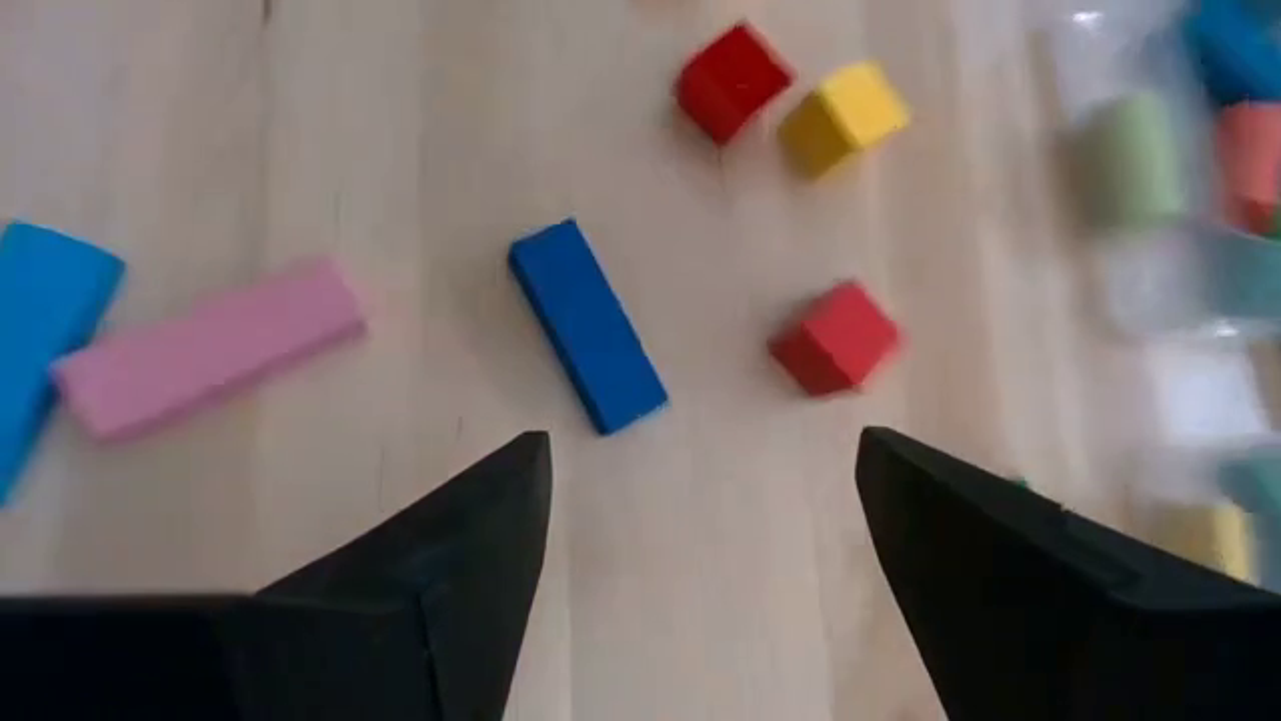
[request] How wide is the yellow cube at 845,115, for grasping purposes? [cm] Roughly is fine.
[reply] 3 centimetres.
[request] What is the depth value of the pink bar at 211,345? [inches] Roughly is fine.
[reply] 7 inches.
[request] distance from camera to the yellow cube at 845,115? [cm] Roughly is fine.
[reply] 25 centimetres.
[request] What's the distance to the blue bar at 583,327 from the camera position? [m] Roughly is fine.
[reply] 0.22 metres.
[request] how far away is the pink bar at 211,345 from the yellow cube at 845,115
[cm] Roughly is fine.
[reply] 23 centimetres.
